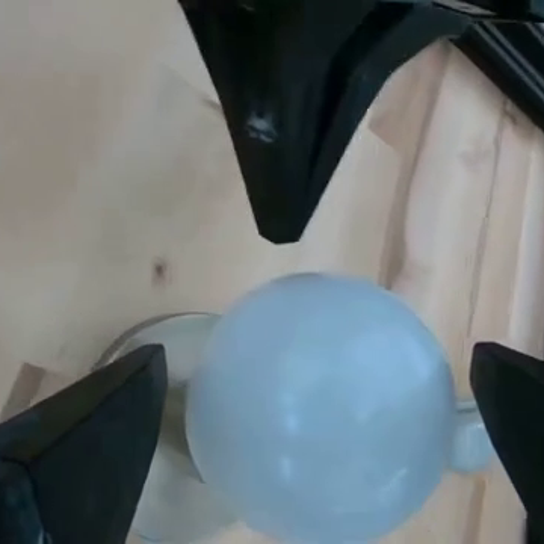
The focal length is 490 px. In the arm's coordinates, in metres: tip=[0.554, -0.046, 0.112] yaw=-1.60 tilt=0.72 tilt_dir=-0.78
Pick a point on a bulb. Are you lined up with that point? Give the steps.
Bulb: pixel (322, 398)
Going straight down, the gripper lands at: (318, 356)
Error right in the picture ≈ -0.007 m
Error up in the picture ≈ -0.007 m
Picture right, in the arm's axes = (cos(yaw), sin(yaw)) = (cos(-1.60), sin(-1.60)) = (-0.029, -1.000)
Picture up, in the arm's axes = (-sin(yaw), cos(yaw)) = (1.000, -0.029)
Move = error right * picture right + error up * picture up = -0.007 * (-0.029, -1.000) + (-0.007) * (1.000, -0.029) = (-0.007, 0.007) m
Target = tip + move = (0.554, -0.046) + (-0.007, 0.007) = (0.547, -0.039) m
Length of the move = sqrt((-0.007)^2 + 0.007^2) = 0.010 m
Lined up (within 0.02 m)? 0.010 < 0.02, so yes
